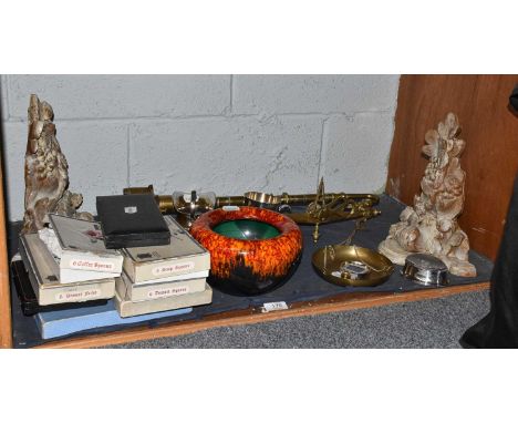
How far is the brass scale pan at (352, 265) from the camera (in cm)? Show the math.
Opposite edges: (311, 265), (393, 265)
Real size ≈ 16.0 cm
Size in pixels = 393 - 311 = 82 px
Focal length ≈ 650 px
Distance = focal length × real size / size in pixels = 650 × 16.0 / 82 = 126.8 cm
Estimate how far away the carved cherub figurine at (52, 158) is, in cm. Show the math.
Opposite edges: (32, 94), (61, 215)
Real size ≈ 22.6 cm
Size in pixels = √((61 - 32)² + (215 - 94)²) = 124 px
Distance = focal length × real size / size in pixels = 650 × 22.6 / 124 = 118.5 cm
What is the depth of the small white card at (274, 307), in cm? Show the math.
Opposite edges: (261, 308), (287, 304)
Real size ≈ 4.6 cm
Size in pixels = √((287 - 261)² + (308 - 304)²) = 26 px
Distance = focal length × real size / size in pixels = 650 × 4.6 / 26 = 115.0 cm
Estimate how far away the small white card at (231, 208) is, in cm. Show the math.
Opposite edges: (221, 208), (239, 208)
Real size ≈ 3.3 cm
Size in pixels = 239 - 221 = 18 px
Distance = focal length × real size / size in pixels = 650 × 3.3 / 18 = 119.2 cm
